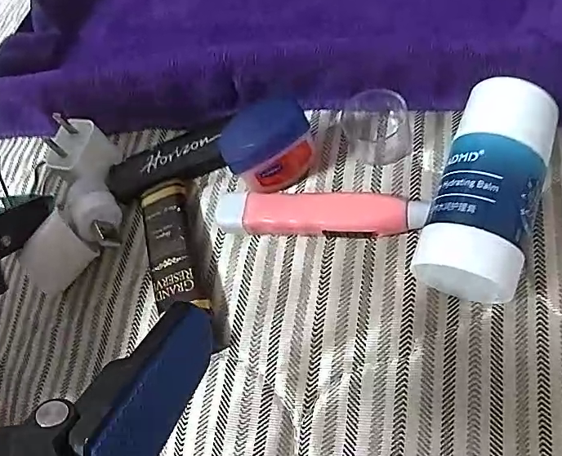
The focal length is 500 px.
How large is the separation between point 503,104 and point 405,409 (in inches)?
4.35

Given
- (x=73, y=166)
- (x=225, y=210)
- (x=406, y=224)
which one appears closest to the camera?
(x=406, y=224)

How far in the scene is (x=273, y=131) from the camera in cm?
18.2

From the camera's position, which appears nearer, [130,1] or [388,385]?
[388,385]

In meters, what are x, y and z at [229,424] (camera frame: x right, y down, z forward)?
(-0.022, 0.071, 0.173)

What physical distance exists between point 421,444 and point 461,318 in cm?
4.6

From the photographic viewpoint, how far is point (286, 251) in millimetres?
198

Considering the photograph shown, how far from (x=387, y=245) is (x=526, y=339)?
0.203 ft

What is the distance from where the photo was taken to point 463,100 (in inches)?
7.50

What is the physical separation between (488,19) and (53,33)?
27.3 cm

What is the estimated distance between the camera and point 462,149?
0.158 m

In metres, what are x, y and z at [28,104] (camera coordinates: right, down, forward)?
(-0.153, -0.064, 0.262)

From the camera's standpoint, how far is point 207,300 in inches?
7.56

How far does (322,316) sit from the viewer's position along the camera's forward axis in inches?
7.13

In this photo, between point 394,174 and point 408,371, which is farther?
point 394,174

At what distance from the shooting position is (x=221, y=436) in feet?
0.566

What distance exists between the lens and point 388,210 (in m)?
0.180

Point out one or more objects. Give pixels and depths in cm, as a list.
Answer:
- white-and-blue balm stick [488, 184]: 14.6 cm
- blue-lidded jar [267, 147]: 18.3 cm
- pink tube [327, 215]: 18.7 cm
- black Horizon tube [167, 160]: 22.4 cm
- dark Grand Reserve box [174, 250]: 20.2 cm
- purple towel [318, 1]: 25.1 cm
